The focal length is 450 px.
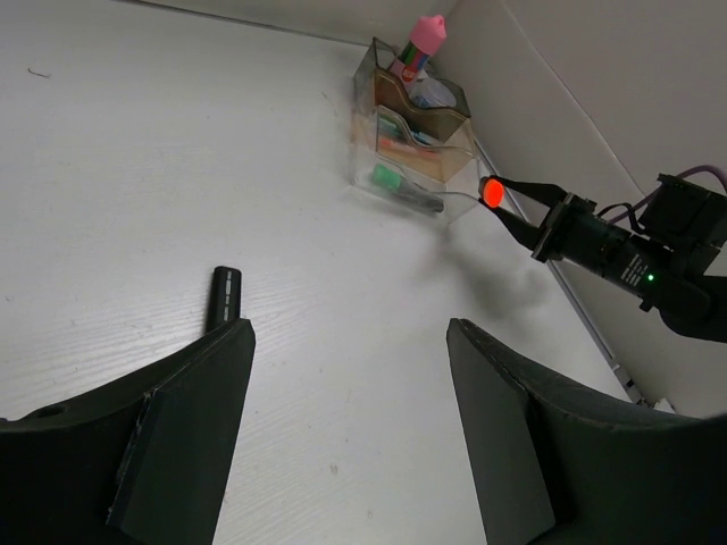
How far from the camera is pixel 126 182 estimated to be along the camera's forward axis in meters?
0.385

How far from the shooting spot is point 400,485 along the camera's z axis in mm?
383

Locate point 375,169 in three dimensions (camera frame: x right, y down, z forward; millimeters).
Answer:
(10, -129, 524)

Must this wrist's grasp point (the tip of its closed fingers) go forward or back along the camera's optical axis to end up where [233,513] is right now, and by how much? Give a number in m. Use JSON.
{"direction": "forward", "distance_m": 0.159}

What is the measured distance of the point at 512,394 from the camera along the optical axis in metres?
0.084

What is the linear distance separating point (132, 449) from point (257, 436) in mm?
287

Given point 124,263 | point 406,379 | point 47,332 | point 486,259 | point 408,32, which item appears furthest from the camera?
point 408,32

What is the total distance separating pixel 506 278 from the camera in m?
0.610

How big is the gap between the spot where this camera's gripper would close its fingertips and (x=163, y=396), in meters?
0.074

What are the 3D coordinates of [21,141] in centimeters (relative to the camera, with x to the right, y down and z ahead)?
(-27.8, -11.1, 35.4)

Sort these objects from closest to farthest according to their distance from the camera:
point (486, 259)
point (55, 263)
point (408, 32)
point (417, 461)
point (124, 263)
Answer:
point (55, 263)
point (124, 263)
point (417, 461)
point (486, 259)
point (408, 32)

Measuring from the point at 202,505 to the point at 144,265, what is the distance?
0.300 meters

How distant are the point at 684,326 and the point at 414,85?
0.448 metres

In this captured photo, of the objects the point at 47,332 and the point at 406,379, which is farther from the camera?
the point at 406,379

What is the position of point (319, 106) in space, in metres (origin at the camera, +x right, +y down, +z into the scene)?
(-0.061, -0.226, 0.579)

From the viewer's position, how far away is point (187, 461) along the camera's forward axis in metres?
0.095

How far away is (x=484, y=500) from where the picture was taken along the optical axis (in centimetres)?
10.5

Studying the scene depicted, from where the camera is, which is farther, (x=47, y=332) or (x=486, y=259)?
(x=486, y=259)

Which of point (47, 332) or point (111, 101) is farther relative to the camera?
point (111, 101)

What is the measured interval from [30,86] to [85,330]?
0.759 ft

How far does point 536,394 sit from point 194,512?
0.256 feet

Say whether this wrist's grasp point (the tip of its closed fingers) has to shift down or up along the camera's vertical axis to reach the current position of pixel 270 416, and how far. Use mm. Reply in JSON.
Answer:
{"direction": "down", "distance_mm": 93}

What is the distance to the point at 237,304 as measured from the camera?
0.373 meters

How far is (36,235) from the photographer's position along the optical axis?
12.88 inches

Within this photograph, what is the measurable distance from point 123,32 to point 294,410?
42.9cm

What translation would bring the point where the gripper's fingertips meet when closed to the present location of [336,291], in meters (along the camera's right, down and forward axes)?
(-0.024, -0.004, 0.298)

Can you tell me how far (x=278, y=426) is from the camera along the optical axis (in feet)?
1.160
